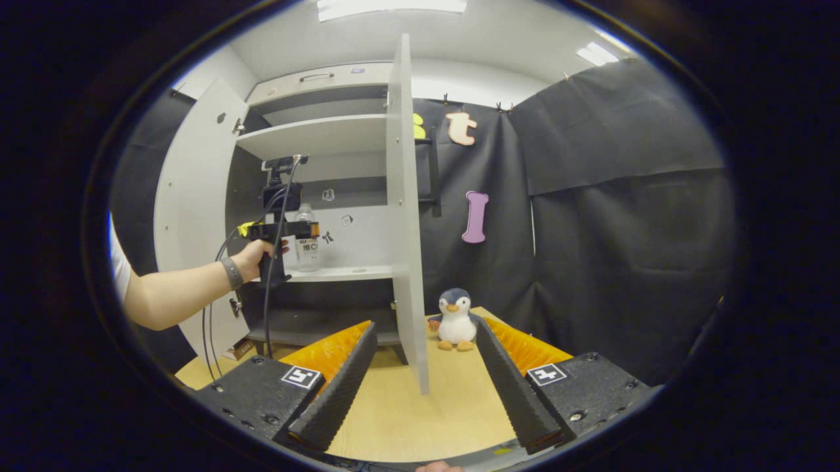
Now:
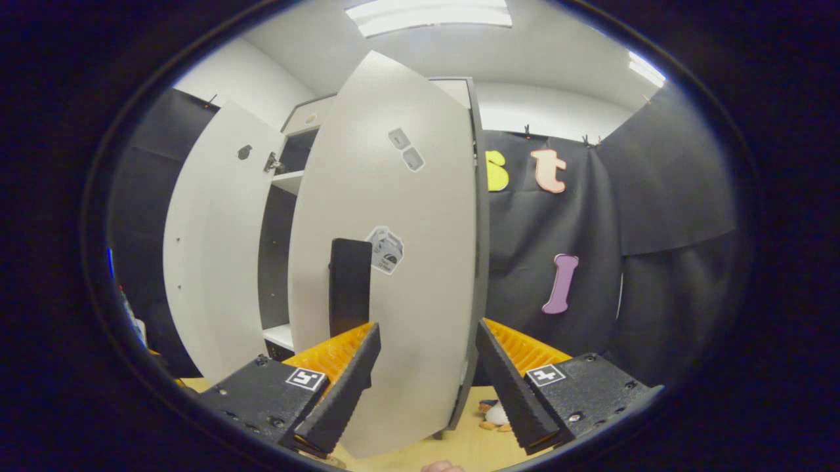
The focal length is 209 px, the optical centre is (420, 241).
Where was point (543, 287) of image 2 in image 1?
[459, 219]
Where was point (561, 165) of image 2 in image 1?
[472, 124]
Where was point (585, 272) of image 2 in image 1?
[497, 208]
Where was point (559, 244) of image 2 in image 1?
[470, 185]
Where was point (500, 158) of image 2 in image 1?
[419, 119]
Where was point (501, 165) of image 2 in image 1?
[419, 124]
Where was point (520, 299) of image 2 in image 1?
[441, 230]
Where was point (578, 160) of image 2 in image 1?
[489, 121]
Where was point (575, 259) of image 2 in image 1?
[485, 196]
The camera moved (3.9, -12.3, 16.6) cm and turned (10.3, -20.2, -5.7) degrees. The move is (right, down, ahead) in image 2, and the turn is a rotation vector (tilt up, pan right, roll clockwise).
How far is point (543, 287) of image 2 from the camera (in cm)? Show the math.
Same point in image 1: (459, 219)
Lens distortion: too large to triangulate
Depth: about 74.9 cm
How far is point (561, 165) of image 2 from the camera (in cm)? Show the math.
Same point in image 1: (472, 124)
Lens distortion: too large to triangulate
Depth: about 78.7 cm
